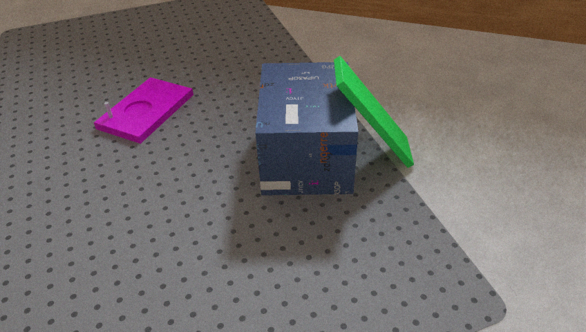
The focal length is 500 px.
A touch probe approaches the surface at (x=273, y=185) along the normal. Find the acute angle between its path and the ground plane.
Approx. 0 degrees.
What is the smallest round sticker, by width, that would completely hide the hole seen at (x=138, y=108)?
Approx. 3.1 cm.
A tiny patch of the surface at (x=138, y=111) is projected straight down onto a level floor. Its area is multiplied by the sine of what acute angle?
Approx. 90 degrees.
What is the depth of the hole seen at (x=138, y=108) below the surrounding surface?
Approx. 0.3 cm.
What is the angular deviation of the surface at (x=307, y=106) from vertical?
Approx. 90 degrees.
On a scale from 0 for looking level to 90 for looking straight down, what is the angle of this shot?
Approx. 42 degrees.
